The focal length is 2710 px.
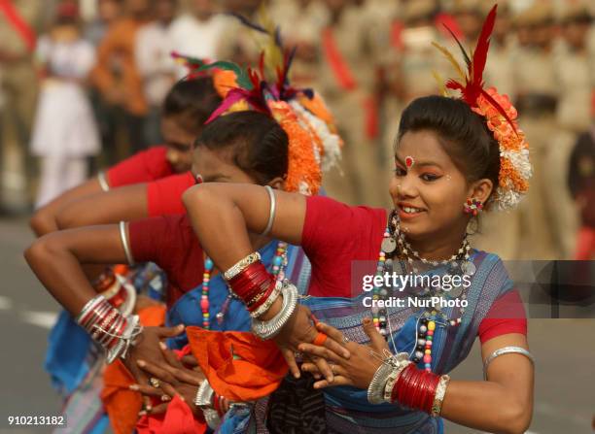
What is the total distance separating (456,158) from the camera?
7.02 metres

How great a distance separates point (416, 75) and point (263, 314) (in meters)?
13.3

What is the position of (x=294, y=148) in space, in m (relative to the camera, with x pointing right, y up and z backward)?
(-0.01, 0.23, -8.87)

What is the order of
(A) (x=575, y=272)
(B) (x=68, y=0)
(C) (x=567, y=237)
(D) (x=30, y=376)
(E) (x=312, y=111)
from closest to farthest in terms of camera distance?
(A) (x=575, y=272)
(E) (x=312, y=111)
(D) (x=30, y=376)
(C) (x=567, y=237)
(B) (x=68, y=0)

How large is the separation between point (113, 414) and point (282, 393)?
160cm

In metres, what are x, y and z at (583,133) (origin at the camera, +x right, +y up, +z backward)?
(1.88, 0.55, -17.84)

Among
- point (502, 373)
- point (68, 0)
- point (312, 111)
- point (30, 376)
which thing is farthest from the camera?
point (68, 0)

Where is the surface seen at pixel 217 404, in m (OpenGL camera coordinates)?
(-0.24, -0.55, -7.96)

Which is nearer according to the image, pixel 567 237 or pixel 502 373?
pixel 502 373

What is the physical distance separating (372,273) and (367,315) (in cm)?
12

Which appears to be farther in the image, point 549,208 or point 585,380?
point 549,208

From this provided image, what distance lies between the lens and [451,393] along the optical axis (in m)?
6.47

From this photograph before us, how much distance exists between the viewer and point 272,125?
28.6ft

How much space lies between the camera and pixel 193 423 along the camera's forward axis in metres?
8.15

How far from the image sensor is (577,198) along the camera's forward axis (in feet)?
59.2

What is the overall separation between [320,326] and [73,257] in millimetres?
1660

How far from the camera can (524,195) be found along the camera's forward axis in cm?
745

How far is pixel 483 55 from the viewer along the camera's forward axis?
7336 millimetres

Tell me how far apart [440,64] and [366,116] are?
307cm

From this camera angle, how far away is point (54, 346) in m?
10.1

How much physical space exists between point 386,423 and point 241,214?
0.84m

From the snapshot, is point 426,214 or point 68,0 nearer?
point 426,214

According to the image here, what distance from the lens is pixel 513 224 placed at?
62.6 ft
